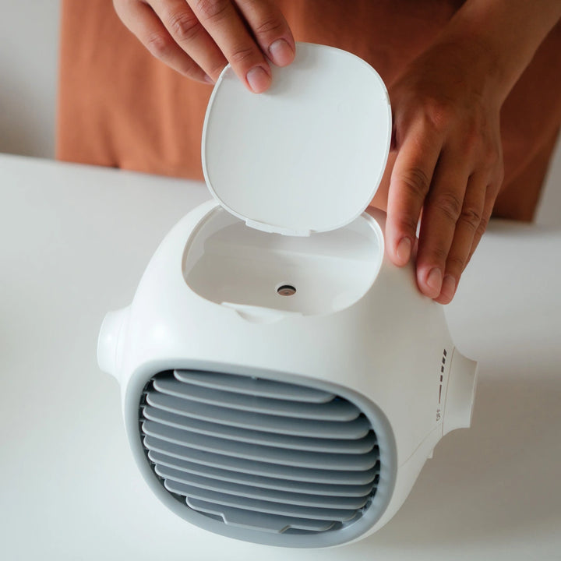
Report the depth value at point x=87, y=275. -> Measured from the camera, point x=87, y=275 is 30.5 inches away.
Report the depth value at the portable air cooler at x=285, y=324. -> Measured from the camera, the portable air cooler at x=285, y=324 is 20.6 inches away.
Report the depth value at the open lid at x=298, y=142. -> Measured from the camera, the open lid at x=298, y=142 is 23.2 inches away.
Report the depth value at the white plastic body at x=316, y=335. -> Measured from the camera, the white plastic body at x=316, y=335 is 20.5 inches away.
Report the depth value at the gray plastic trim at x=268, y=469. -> Measured from the camera, the gray plastic trim at x=268, y=469 is 21.5 inches away.
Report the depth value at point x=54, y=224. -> Measured from the camera, point x=54, y=224 is 32.5 inches away.
